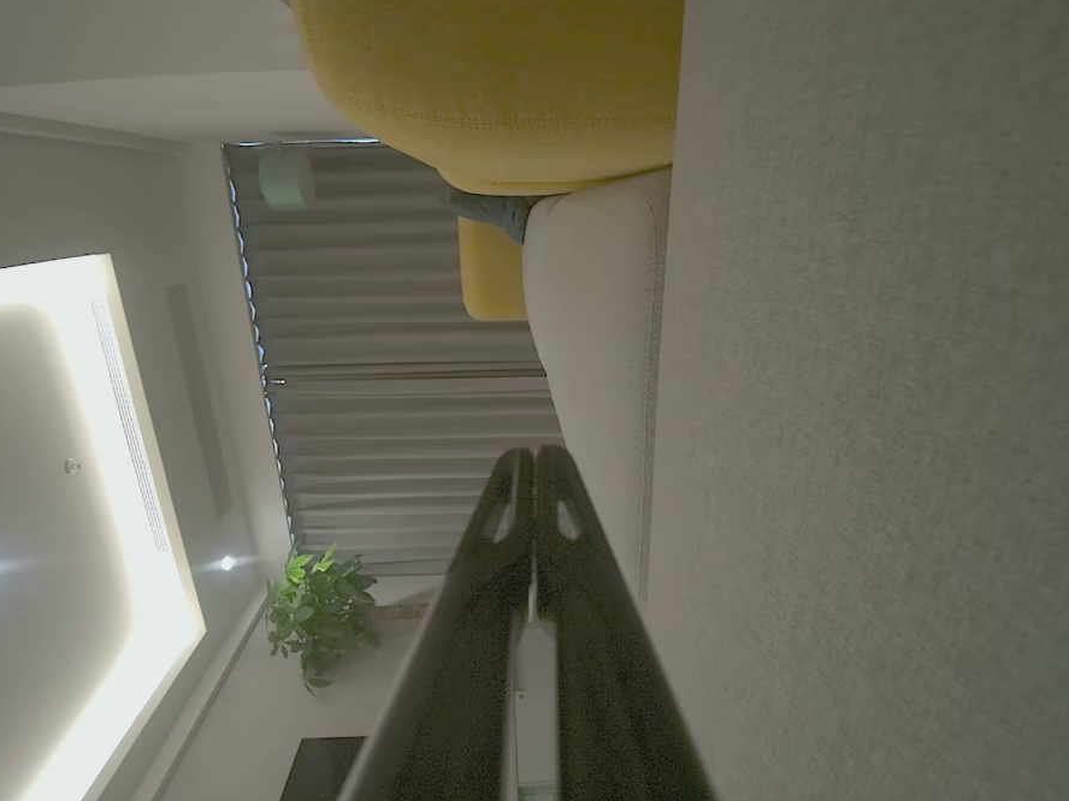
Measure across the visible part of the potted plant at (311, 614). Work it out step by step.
Actual size ≈ 71.9 cm
Edge pixels: (271, 649), (362, 572)
Size in the image = √((362 − 271)² + (649 − 572)²) = 119 px
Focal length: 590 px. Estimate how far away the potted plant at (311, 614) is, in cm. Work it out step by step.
Distance = focal length × actual size ÷ size in the image = 590 × 71.9 ÷ 119 = 356.5 cm
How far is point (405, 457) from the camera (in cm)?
424.7
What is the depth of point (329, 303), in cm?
388.2
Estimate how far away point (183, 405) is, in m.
3.598
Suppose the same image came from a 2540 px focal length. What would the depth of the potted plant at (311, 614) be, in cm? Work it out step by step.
Distance = focal length × actual size ÷ size in the image = 2540 × 71.9 ÷ 119 = 1534.7 cm
